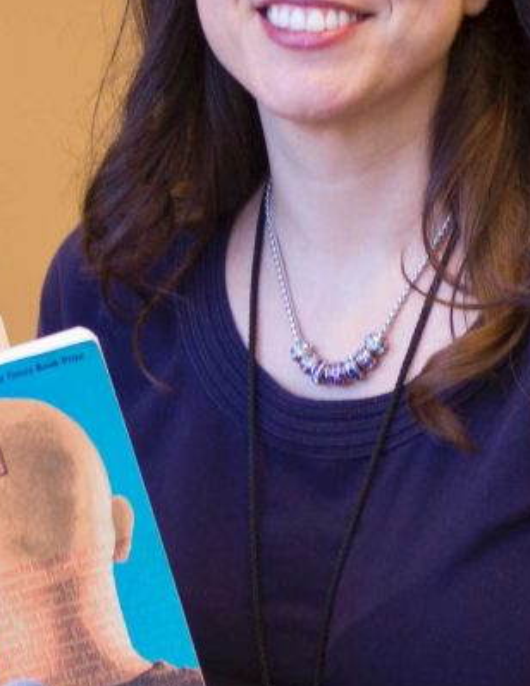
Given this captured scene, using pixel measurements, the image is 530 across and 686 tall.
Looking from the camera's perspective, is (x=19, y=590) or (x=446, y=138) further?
(x=446, y=138)

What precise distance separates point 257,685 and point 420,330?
0.28 m

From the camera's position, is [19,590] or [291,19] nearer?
[19,590]

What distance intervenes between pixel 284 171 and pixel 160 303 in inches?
6.0

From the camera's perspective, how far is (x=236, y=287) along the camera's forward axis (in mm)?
1745

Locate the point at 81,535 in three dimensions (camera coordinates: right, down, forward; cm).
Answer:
(-11, 11, 133)

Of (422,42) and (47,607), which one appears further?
(422,42)

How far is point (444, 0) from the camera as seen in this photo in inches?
63.2

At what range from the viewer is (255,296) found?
1.71 m

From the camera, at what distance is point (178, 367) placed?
67.3 inches

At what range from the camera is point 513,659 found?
1.47 metres

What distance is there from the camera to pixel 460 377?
1.54m

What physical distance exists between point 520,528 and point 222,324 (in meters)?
0.33

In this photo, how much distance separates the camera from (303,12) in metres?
1.59

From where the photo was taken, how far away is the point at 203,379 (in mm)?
1687

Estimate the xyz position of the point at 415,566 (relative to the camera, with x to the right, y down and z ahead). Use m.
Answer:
(0.10, 0.15, 1.51)

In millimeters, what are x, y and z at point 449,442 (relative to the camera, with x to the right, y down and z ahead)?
(128, 69, 1541)

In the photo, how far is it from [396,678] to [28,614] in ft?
0.93

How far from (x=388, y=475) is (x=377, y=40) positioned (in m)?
0.31

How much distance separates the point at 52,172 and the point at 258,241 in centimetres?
303

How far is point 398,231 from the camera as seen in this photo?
1663 millimetres
